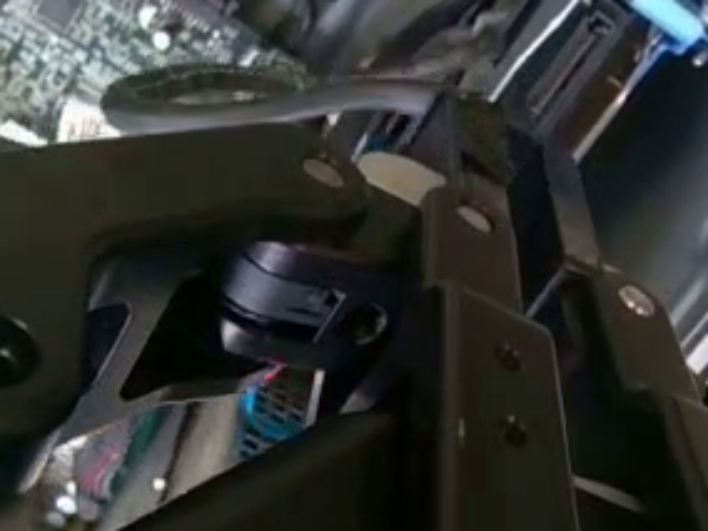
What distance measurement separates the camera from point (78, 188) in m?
0.09

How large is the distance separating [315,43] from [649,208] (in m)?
0.14

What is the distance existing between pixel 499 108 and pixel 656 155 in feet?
0.50

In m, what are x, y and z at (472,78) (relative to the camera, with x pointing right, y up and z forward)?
(0.029, 0.046, 0.238)

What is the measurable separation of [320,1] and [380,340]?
0.25m

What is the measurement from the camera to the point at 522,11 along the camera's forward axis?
0.23m

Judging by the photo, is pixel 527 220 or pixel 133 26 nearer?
pixel 527 220

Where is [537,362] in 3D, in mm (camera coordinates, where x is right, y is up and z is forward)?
(17, -9, 92)

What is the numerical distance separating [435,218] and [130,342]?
36mm

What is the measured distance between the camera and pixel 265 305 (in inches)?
4.16

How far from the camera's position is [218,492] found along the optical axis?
76mm

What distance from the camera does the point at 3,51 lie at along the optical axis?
339 mm

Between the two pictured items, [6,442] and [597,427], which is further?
[597,427]

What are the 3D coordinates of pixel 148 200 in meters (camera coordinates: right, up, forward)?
(-0.019, 0.006, 0.092)

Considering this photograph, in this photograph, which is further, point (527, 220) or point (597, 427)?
point (527, 220)

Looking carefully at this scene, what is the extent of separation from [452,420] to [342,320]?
1.19 inches

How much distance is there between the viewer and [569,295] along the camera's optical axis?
124mm

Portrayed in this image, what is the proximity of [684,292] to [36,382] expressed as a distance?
7.84 inches

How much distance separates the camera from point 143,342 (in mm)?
99

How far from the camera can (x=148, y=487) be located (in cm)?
33.4

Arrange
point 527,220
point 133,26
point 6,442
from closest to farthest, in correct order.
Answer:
point 6,442, point 527,220, point 133,26

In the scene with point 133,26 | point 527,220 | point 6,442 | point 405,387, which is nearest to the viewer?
point 6,442

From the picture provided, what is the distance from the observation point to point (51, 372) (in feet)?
0.24
